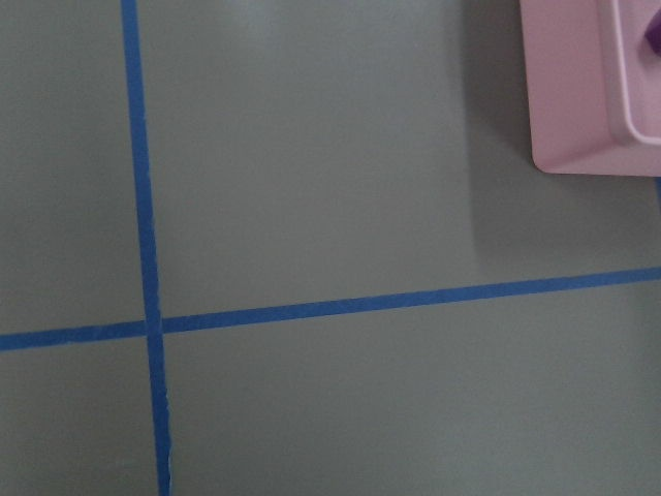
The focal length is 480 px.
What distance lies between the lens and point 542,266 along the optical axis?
36.3cm

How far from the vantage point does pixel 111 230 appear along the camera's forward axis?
30.8cm

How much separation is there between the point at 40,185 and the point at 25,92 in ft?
0.20

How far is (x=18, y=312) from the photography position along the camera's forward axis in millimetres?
293

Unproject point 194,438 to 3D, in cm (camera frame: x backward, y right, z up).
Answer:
(-30.6, -8.7, -12.0)

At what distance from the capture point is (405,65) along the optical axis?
0.36 m

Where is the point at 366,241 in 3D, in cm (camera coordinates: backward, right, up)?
(-33.9, 2.5, 0.7)

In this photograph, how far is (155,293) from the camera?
309 millimetres

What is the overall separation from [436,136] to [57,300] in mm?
280

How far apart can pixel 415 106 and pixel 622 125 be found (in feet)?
0.45

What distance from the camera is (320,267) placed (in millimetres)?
331

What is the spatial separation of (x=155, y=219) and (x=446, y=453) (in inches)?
10.03

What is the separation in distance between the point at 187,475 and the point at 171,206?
0.567 ft

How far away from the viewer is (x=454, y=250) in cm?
35.1

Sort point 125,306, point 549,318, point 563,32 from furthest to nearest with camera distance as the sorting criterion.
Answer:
point 549,318 > point 563,32 > point 125,306

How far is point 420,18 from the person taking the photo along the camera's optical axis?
0.36m

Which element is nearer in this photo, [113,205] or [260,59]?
[113,205]

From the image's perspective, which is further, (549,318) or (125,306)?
(549,318)

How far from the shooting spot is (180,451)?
0.997 feet

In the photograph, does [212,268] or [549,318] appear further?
[549,318]

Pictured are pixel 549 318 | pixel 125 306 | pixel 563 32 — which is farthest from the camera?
pixel 549 318

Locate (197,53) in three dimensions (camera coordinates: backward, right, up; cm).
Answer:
(-33.0, -9.1, 13.6)

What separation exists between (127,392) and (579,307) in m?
0.33
